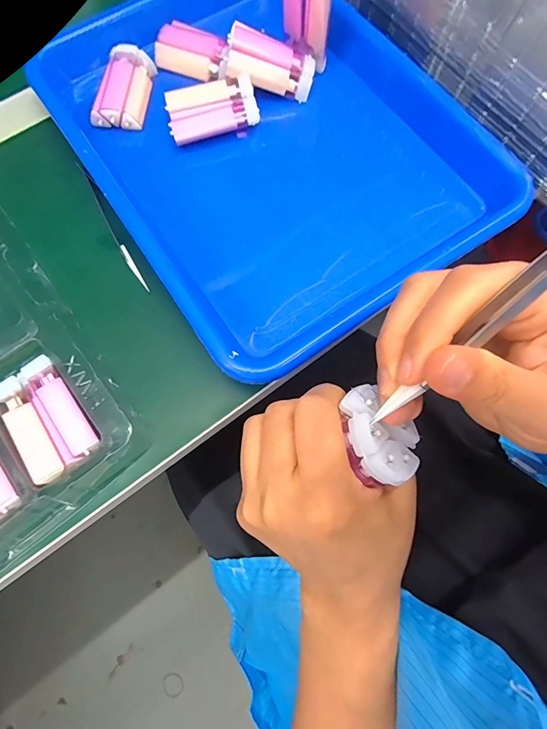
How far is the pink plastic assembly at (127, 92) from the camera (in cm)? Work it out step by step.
Endpoints: (131, 44), (108, 128)
Real size ≈ 7.0 cm
Size in pixels = sqrt((131 - 108)^2 + (128 - 44)^2) = 87 px
Focal length ≈ 380 px
Distance from the camera = focal length * real size / size in pixels = 380 * 7.0 / 87 = 30.6 cm
